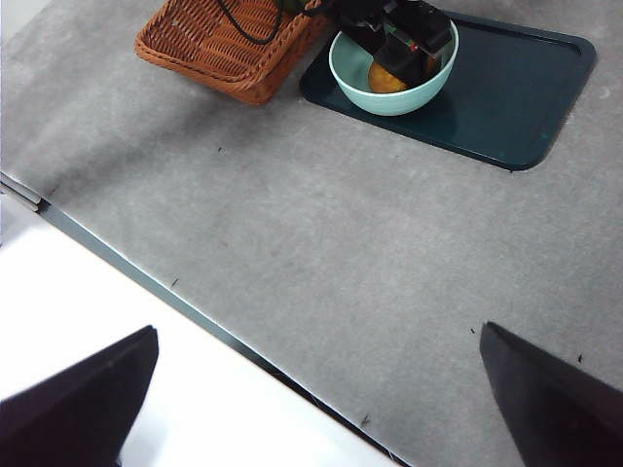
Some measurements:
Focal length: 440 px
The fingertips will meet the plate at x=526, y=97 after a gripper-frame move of 7.7 inches right, 1.6 inches up and 13.0 inches forward.
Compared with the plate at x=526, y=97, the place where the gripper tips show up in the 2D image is lower.
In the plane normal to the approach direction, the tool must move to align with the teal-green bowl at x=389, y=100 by 2.5 inches right and 1.5 inches up.
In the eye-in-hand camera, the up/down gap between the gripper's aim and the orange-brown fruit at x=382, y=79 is 2.2 inches up.
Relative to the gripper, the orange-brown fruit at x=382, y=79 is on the right.
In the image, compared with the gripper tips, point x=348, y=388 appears lower.
